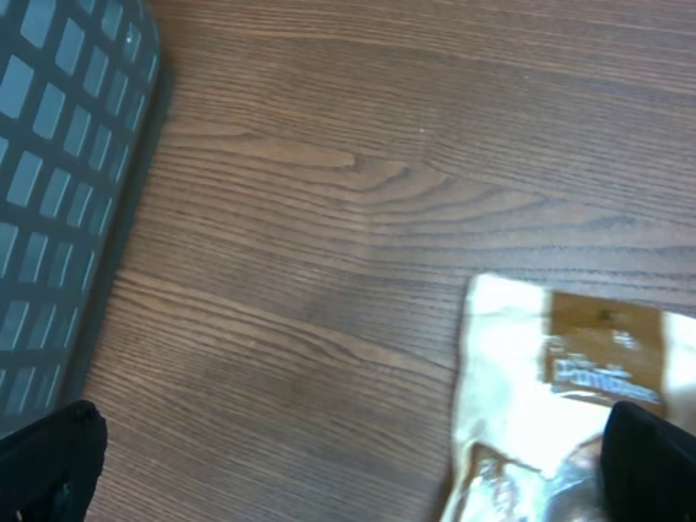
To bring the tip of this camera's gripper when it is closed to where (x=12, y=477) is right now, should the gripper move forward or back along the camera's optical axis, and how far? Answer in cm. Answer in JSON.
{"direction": "back", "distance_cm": 2.6}

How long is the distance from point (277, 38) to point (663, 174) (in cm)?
29.1

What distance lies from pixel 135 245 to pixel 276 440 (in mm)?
174

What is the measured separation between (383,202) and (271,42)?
158 mm

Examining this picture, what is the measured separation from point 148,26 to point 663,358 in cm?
39.0

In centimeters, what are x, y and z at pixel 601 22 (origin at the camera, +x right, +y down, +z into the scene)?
(17.8, -16.8, 33.0)

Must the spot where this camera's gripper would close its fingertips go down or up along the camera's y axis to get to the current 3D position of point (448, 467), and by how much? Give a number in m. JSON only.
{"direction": "down", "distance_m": 0.093}

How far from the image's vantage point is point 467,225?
1.037 ft

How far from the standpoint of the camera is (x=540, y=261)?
305 mm

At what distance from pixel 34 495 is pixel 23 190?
0.203m

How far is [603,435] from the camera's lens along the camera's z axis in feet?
0.280

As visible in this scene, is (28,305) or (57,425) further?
(28,305)

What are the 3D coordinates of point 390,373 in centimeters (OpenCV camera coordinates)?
(2.8, 7.3, 30.5)

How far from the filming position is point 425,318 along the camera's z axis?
30.8 centimetres

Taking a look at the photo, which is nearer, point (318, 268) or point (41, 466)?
point (41, 466)

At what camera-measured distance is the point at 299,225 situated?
13.11 inches

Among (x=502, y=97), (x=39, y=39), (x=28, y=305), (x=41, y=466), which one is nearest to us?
(x=41, y=466)

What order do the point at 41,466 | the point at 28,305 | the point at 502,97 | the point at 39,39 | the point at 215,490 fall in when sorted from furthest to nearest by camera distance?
the point at 502,97
the point at 215,490
the point at 28,305
the point at 39,39
the point at 41,466

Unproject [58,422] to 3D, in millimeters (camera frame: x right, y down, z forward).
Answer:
(-50, 28, 80)

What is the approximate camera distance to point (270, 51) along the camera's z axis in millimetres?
364

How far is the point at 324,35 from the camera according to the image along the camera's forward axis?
360 millimetres

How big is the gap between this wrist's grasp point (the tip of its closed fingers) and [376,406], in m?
0.216

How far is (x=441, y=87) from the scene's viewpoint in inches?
13.30

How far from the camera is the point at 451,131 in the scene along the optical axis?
1.084 feet

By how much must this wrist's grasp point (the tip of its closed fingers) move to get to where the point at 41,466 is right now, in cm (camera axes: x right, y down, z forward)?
(-4.8, -0.1, -2.0)

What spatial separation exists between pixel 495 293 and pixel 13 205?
27.3cm

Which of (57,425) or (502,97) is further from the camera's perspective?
(502,97)
